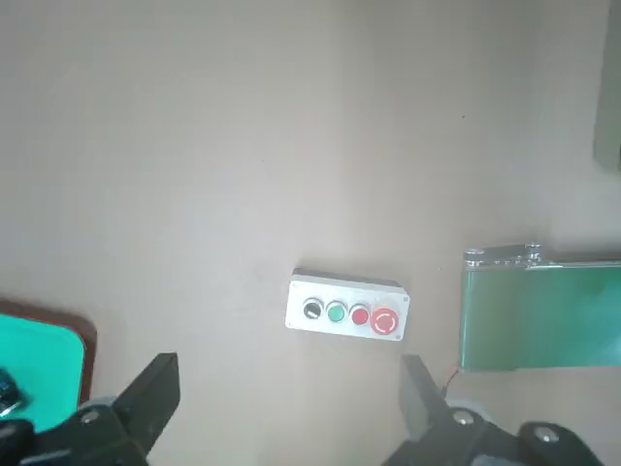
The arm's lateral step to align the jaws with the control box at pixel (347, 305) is 0.052 m to the right.
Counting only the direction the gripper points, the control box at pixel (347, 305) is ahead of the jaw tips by 0.364 m.
